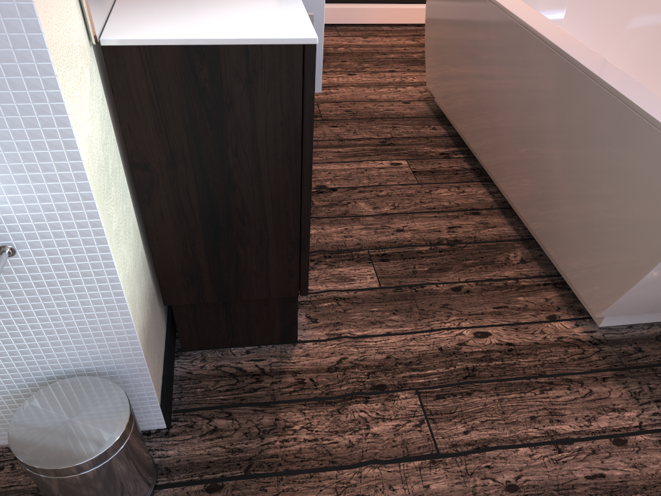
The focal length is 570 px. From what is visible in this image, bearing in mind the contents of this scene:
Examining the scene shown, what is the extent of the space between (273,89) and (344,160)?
1.42 meters

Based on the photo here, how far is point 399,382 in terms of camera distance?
1.55 m

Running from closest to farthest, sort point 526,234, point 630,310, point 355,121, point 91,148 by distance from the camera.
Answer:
point 91,148
point 630,310
point 526,234
point 355,121

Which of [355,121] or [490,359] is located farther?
[355,121]

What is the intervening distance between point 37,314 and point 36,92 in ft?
1.50

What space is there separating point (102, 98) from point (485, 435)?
1.15 metres

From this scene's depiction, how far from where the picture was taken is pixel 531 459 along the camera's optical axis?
54.8 inches

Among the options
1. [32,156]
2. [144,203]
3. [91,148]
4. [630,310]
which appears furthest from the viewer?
[630,310]

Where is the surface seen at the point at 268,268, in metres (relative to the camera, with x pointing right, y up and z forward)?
(-0.15, 0.00, 1.39)

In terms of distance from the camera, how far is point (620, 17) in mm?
2434

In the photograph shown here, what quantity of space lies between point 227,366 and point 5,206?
0.80 meters

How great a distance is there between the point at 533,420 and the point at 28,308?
120cm

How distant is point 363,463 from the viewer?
1366 mm

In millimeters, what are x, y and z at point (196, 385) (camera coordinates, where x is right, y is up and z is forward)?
(-353, -303, 1509)

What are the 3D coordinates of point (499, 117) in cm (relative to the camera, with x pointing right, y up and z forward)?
(62, 56, 209)

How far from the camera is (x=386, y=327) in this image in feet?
5.58

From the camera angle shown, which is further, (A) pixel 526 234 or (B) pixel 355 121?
(B) pixel 355 121

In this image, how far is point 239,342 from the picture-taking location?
5.26 feet

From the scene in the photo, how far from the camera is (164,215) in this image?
123 centimetres

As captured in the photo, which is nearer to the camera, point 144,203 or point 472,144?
point 144,203

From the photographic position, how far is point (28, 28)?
70cm

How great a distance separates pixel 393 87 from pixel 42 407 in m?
2.56

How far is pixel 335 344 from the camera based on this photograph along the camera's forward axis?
1639 millimetres
